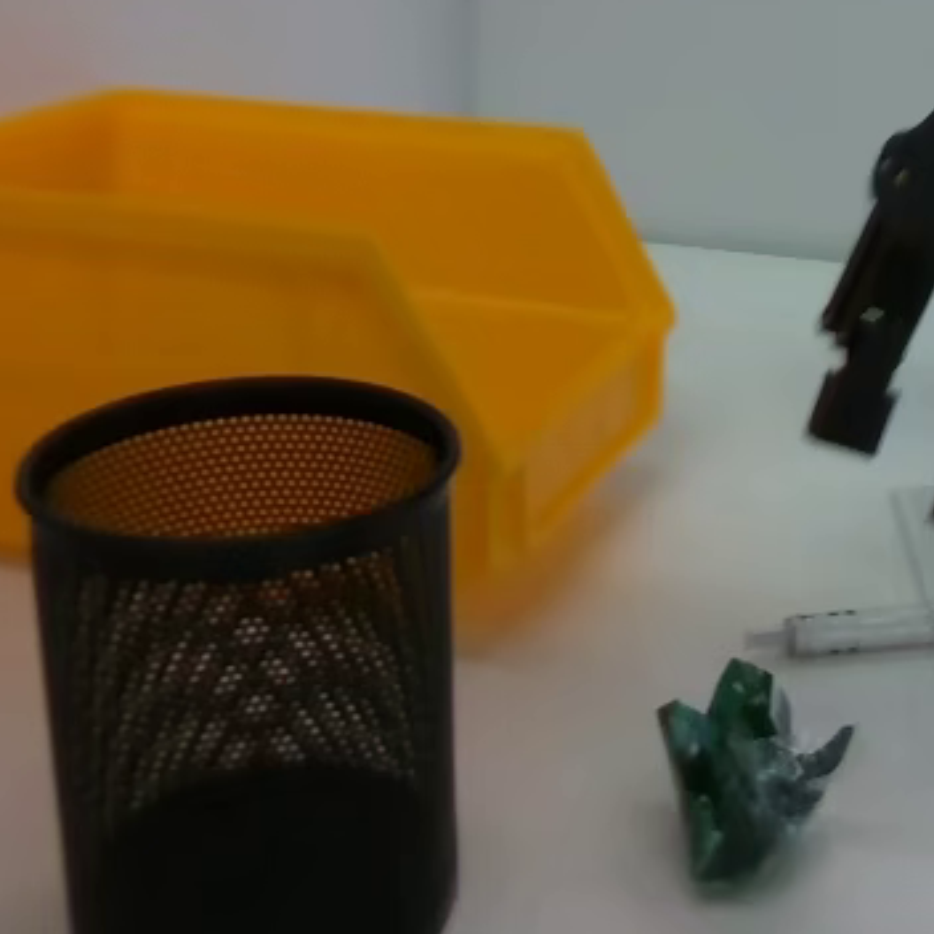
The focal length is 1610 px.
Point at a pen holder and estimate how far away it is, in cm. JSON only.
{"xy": [248, 648], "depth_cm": 28.8}
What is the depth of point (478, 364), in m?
0.552
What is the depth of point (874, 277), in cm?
38.4
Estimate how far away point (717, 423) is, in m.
0.612
